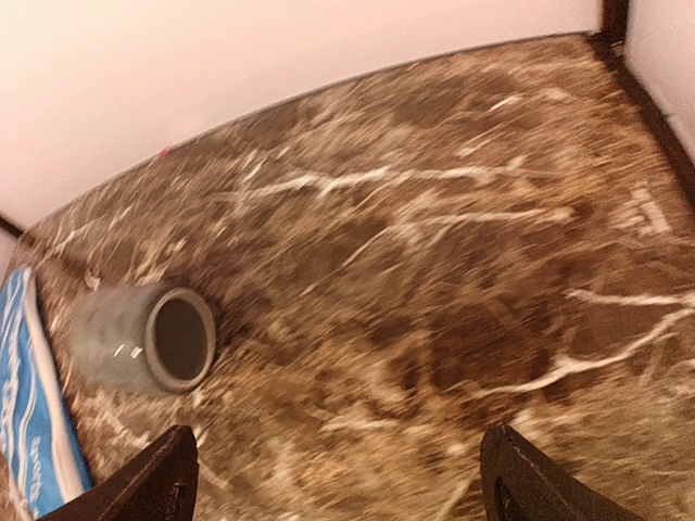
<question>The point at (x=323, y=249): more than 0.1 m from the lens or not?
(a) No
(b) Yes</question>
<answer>b</answer>
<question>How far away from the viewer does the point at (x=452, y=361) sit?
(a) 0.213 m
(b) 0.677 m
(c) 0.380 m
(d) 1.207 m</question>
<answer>a</answer>
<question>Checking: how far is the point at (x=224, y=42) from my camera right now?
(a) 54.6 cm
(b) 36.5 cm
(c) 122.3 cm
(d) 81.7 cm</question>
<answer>b</answer>
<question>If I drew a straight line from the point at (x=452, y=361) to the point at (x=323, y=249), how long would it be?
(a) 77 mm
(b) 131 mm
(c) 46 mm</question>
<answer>b</answer>
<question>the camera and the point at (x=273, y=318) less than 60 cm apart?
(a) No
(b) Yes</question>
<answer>b</answer>
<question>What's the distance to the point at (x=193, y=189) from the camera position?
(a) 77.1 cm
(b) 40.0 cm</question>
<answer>b</answer>
